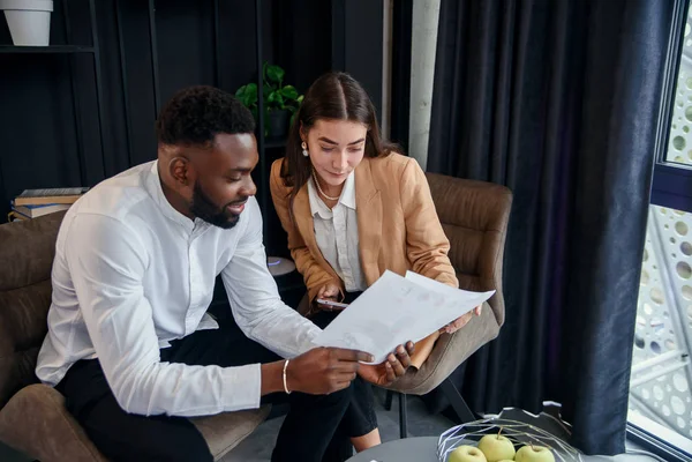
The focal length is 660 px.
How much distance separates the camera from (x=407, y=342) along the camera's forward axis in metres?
1.36

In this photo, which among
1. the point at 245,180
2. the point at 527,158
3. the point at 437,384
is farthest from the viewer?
the point at 527,158

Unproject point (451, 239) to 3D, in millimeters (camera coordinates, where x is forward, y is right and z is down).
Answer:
(2088, 331, 27)

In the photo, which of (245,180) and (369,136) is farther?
(369,136)

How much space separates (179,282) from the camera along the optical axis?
58.5 inches

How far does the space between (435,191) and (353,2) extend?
0.69 m

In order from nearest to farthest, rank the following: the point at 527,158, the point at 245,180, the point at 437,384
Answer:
the point at 245,180
the point at 437,384
the point at 527,158

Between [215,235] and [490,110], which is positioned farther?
[490,110]

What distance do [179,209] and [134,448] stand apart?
0.49 m

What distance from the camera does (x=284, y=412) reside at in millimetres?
2301

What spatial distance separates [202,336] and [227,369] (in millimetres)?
333

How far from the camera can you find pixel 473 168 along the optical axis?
2.13m

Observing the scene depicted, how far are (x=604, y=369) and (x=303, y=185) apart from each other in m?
1.03

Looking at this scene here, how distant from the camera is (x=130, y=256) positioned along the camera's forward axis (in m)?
1.30

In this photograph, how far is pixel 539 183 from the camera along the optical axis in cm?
205

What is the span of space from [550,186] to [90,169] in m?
1.46

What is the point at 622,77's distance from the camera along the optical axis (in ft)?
5.67

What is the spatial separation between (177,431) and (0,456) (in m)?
0.87

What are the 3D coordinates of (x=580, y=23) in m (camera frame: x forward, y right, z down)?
(1.89, 0.67, -0.59)

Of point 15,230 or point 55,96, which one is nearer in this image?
point 15,230

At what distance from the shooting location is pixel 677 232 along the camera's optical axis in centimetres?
206

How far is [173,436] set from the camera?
1292 mm

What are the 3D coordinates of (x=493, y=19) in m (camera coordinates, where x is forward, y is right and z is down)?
(2.02, 0.45, -0.64)
